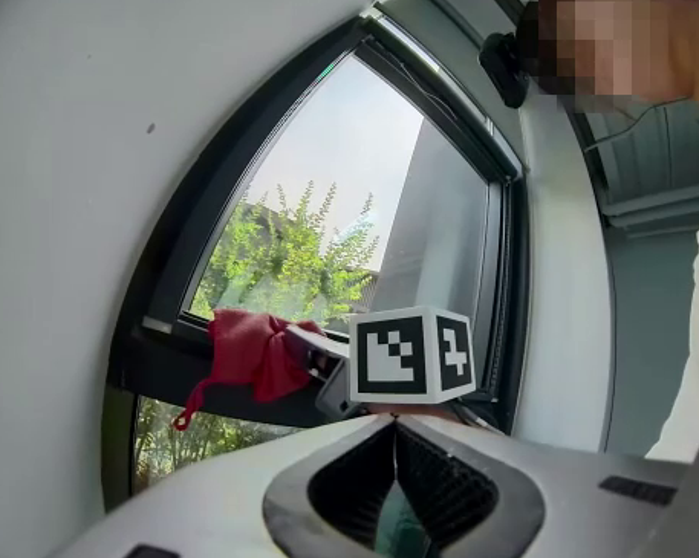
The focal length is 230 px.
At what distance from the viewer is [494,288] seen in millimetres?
579

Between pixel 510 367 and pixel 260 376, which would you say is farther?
pixel 510 367

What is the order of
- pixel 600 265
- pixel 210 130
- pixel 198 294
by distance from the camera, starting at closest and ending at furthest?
pixel 210 130 < pixel 198 294 < pixel 600 265

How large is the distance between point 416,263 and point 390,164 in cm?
26.4

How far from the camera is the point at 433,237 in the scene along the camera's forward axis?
0.60m

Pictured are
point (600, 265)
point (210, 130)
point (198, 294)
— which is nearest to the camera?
point (210, 130)

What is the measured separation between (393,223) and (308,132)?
0.28m

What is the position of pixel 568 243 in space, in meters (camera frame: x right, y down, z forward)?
(0.615, -0.118, 0.481)

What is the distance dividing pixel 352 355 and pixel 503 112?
103.4 centimetres

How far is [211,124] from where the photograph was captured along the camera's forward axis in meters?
0.21

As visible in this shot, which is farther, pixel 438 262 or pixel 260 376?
pixel 438 262

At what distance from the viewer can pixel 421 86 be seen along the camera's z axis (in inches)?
20.60

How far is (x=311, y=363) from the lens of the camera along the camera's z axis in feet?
0.70

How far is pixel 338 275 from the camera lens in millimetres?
446

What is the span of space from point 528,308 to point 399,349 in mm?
602

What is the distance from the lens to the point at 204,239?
246 millimetres

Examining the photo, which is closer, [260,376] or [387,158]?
[260,376]

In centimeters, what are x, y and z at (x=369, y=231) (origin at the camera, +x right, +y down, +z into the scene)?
(4.2, -10.4, 50.1)

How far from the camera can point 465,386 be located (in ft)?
0.48

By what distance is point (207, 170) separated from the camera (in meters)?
0.25

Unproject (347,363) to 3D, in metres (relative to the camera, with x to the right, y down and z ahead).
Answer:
(-0.002, 0.064, 0.170)

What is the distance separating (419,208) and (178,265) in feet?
1.79

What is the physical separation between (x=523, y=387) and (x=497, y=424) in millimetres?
121
